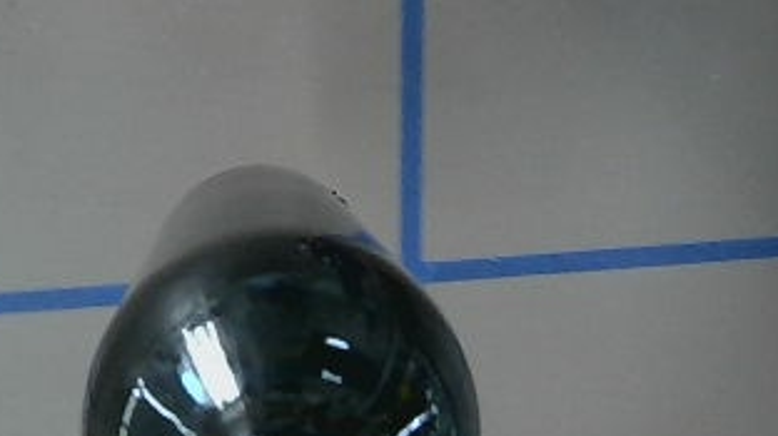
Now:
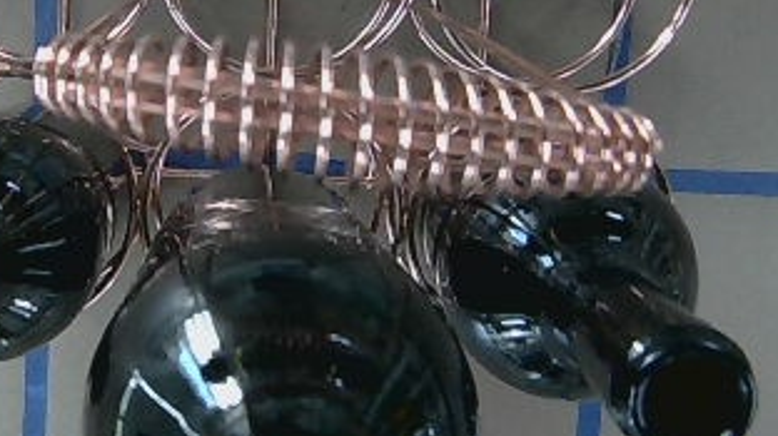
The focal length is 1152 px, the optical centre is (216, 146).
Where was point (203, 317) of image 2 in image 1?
moved
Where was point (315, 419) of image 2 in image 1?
moved
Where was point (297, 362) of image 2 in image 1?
moved
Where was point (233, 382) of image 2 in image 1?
moved
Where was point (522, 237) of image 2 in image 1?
out of view
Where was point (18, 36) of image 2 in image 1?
out of view
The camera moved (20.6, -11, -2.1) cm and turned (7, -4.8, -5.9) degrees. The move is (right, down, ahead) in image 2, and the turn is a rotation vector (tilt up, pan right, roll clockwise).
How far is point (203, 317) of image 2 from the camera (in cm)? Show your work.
Same point in image 1: it moved, so can't triangulate
Depth ≈ 19.5 cm
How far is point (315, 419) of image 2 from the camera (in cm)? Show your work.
Same point in image 1: it moved, so can't triangulate
Depth ≈ 17.0 cm
